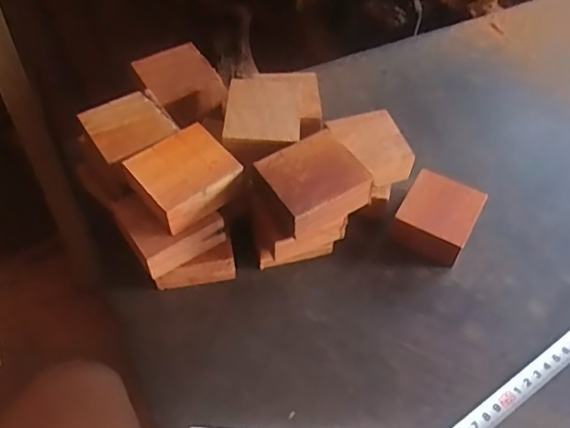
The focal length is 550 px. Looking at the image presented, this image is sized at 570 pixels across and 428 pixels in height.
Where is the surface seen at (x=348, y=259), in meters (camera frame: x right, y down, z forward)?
(0.049, 0.035, 0.423)

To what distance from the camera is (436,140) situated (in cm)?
50.2

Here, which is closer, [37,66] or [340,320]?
[340,320]

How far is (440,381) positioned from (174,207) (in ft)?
0.69

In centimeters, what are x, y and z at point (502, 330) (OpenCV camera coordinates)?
(15.5, 8.3, 38.9)

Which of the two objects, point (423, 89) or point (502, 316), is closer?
point (502, 316)

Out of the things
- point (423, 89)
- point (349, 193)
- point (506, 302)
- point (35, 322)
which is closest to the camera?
point (349, 193)

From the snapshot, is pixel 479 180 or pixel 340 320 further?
pixel 479 180

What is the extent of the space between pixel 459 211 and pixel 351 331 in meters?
0.13

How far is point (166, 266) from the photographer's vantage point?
1.223 feet

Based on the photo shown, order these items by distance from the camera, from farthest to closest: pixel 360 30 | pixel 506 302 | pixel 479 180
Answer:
pixel 360 30, pixel 479 180, pixel 506 302

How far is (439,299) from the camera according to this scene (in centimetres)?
40.5

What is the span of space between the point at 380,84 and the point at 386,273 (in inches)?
8.52

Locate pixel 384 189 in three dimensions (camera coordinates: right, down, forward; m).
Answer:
(0.079, -0.020, 0.432)

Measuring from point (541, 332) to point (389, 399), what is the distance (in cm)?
12.3

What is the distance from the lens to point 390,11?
2.341 ft

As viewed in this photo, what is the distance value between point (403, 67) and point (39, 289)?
41.17 inches

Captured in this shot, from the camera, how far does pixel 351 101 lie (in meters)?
0.52

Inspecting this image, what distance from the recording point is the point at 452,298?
15.94 inches

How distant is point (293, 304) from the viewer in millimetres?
398

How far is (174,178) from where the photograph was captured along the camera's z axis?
36.1 centimetres

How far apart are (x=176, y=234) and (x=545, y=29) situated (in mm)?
483

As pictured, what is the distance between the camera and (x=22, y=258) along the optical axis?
130.5cm
